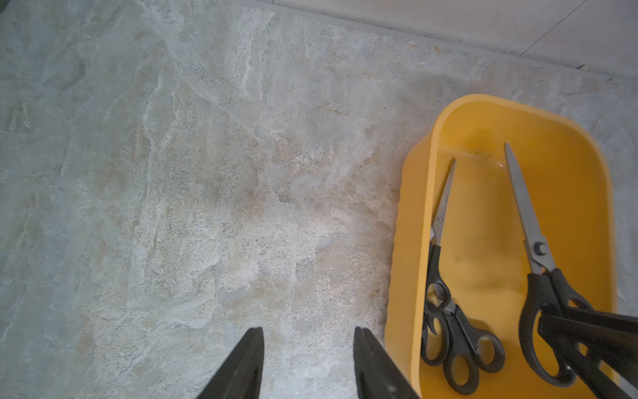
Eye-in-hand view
Before grasping the long scissors at [462, 337], what lateral and vertical alignment move is needed (metres)?
Answer: right by 0.141 metres, down by 0.107 metres
How far does the camera sit from the long scissors at [462, 337] (metres)?
Answer: 0.208 metres
